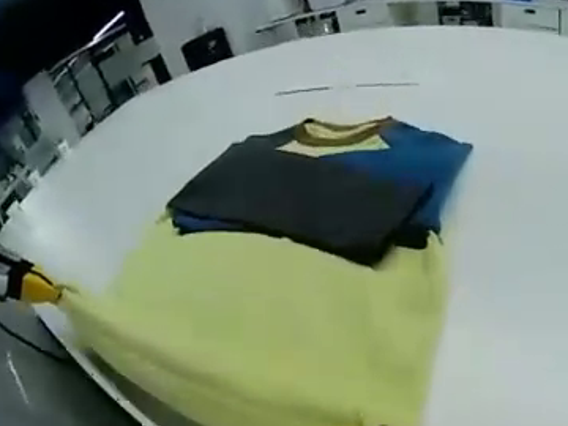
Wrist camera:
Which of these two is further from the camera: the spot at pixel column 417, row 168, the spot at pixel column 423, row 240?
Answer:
the spot at pixel column 417, row 168
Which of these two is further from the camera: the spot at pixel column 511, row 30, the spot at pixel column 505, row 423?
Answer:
the spot at pixel column 511, row 30
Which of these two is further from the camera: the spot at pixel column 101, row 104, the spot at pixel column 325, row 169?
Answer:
the spot at pixel column 101, row 104
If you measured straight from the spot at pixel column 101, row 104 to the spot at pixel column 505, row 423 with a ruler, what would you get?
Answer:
6.296m
